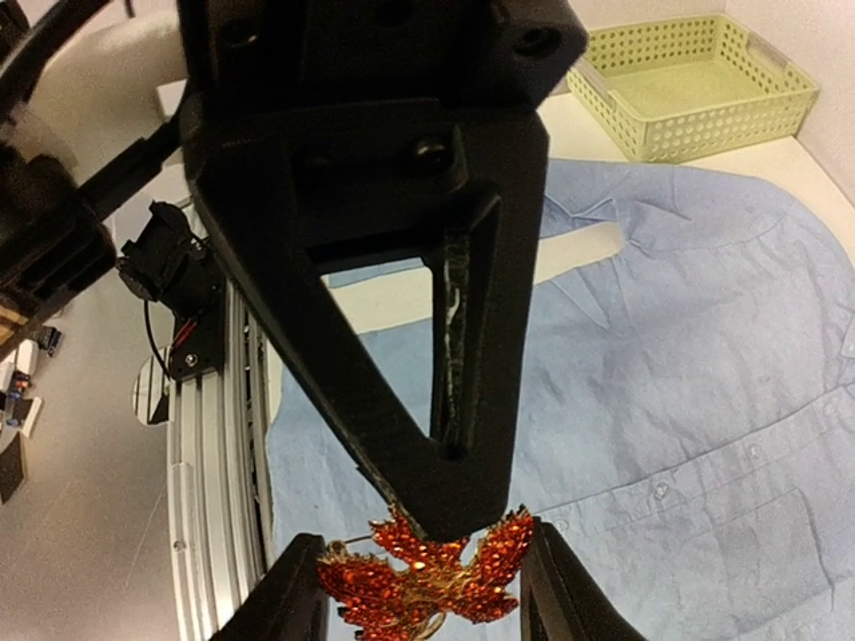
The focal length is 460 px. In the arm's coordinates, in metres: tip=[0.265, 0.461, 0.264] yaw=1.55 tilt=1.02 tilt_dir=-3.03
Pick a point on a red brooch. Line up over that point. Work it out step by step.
Red brooch: pixel (422, 577)
Spot straight below the gripper: (415, 555)
Error right in the picture ≈ 0.002 m
Error up in the picture ≈ -0.005 m
Picture right, in the arm's axes = (cos(yaw), sin(yaw)) = (cos(1.55), sin(1.55)) = (0.021, 1.000)
Picture up, in the arm's axes = (-sin(yaw), cos(yaw)) = (-1.000, 0.021)
Move = error right · picture right + error up · picture up = 0.002 · (0.021, 1.000) + (-0.005) · (-1.000, 0.021) = (0.005, 0.002) m
Target = tip + move = (0.265, 0.461) + (0.005, 0.002) = (0.270, 0.463) m
Length of the move = √(0.005² + 0.002²) = 0.005 m
Lined up before the move (within 0.02 m)? 0.005 < 0.02, so yes
